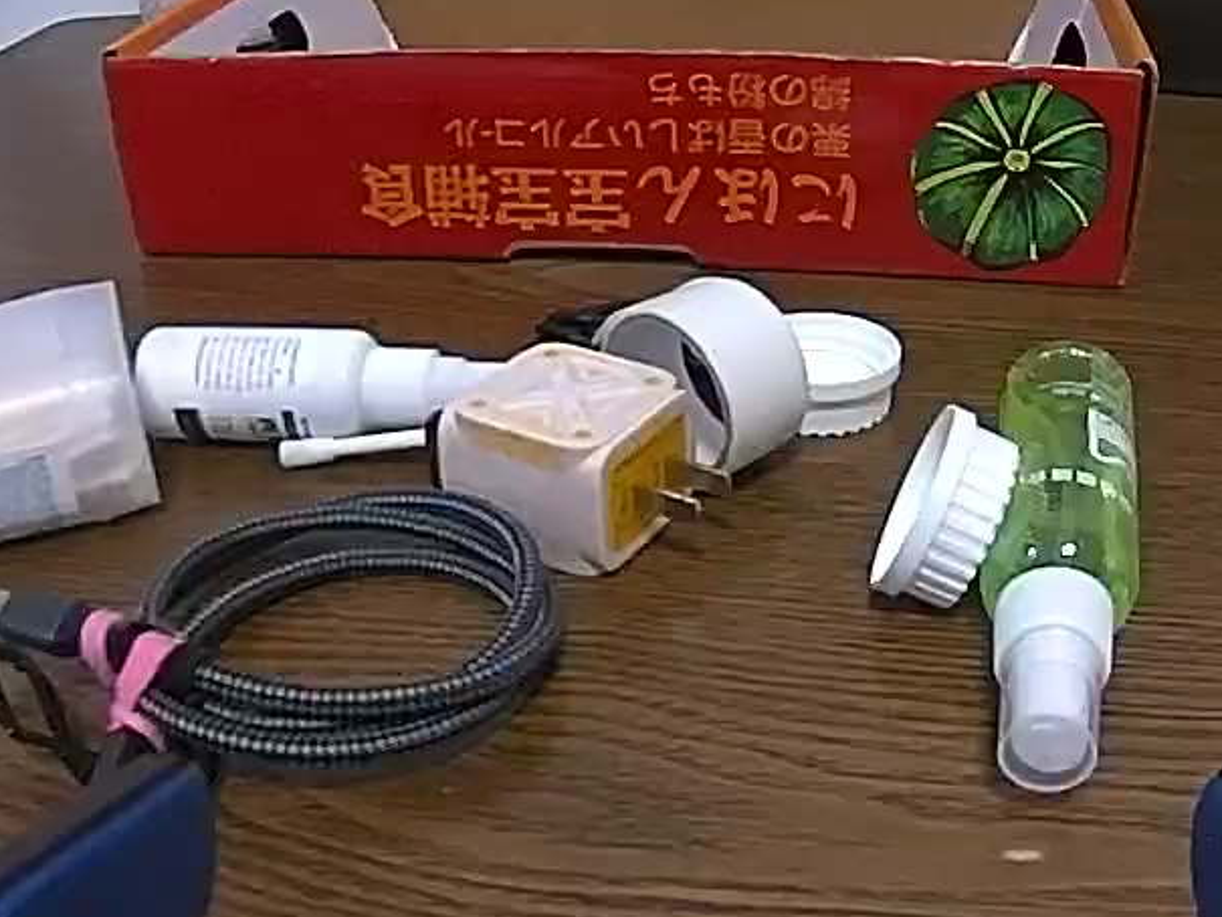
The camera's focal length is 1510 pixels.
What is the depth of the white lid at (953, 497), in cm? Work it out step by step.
Real span ≈ 3.7 cm
Edges: (904, 597), (988, 429)
Span in pixels = √((988 − 904)² + (597 − 429)²) = 188 px
Distance from the camera = focal length × real span ÷ span in pixels = 1510 × 3.7 ÷ 188 = 29.7 cm
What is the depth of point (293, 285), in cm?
45.9
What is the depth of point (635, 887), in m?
0.244
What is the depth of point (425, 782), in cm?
26.6
